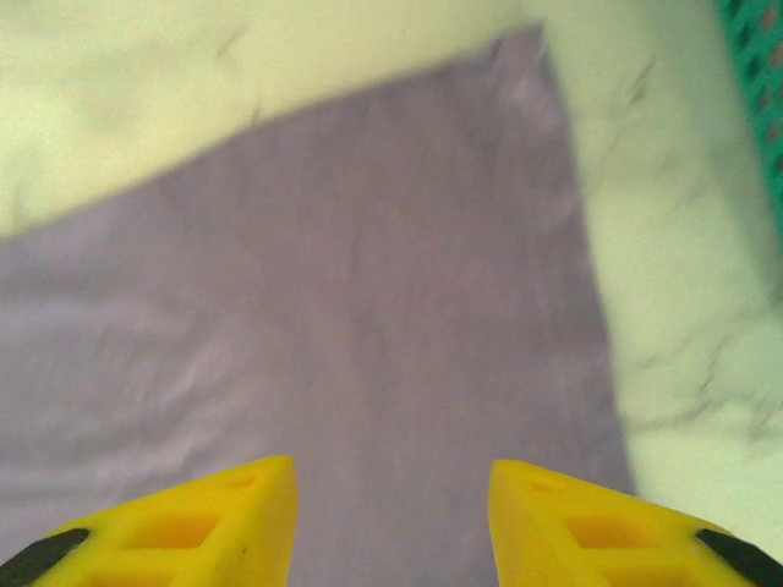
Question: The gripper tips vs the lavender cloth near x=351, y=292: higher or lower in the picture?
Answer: lower

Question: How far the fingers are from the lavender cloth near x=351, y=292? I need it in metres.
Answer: approximately 0.101 metres

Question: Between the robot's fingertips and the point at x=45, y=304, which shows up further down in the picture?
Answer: the robot's fingertips

